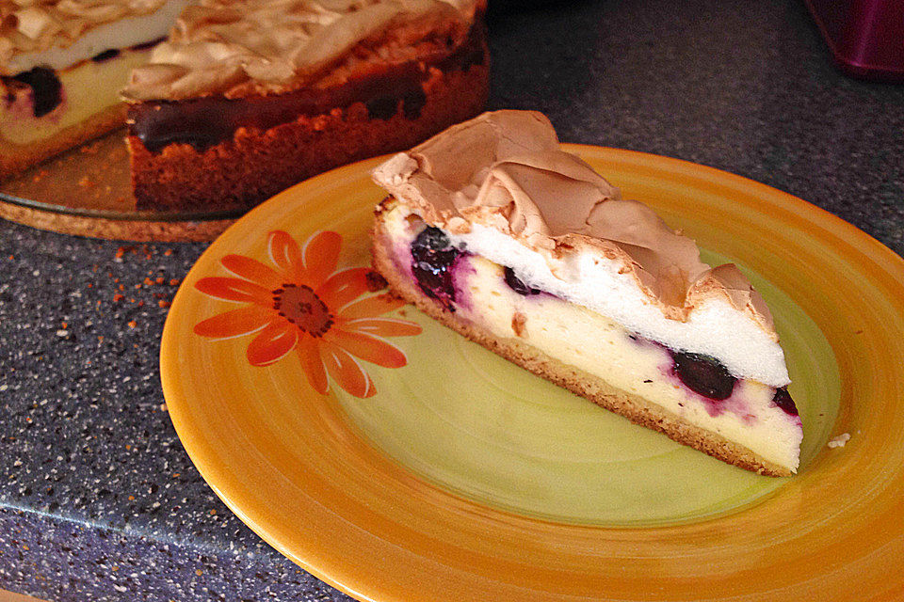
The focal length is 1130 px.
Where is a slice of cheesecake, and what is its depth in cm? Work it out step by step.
Position in the image: (584, 288)
Opposite edges: (388, 160), (799, 431)
Apparent size = sqrt((799 - 388)^2 + (431 - 160)^2) = 492 px
Real size ≈ 11.9 cm
Distance = focal length * real size / apparent size = 1130 * 11.9 / 492 = 27.3 cm
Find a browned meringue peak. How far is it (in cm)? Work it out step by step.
Position in the image: (555, 207)
Opposite edges: (416, 148), (766, 308)
Apparent size = sqrt((766 - 416)^2 + (308 - 148)^2) = 385 px
Real size ≈ 9.3 cm
Distance = focal length * real size / apparent size = 1130 * 9.3 / 385 = 27.3 cm
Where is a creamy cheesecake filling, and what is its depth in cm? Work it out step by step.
Position in the image: (595, 345)
Opposite edges: (386, 229), (799, 444)
Apparent size = sqrt((799 - 386)^2 + (444 - 229)^2) = 466 px
Real size ≈ 11.4 cm
Distance = focal length * real size / apparent size = 1130 * 11.4 / 466 = 27.6 cm
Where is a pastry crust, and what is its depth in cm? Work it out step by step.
Position in the image: (565, 371)
Opposite edges: (373, 263), (788, 475)
Apparent size = sqrt((788 - 373)^2 + (475 - 263)^2) = 466 px
Real size ≈ 11.6 cm
Distance = focal length * real size / apparent size = 1130 * 11.6 / 466 = 28.1 cm
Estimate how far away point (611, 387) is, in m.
0.28
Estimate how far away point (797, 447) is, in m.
0.25
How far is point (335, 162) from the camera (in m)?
0.33
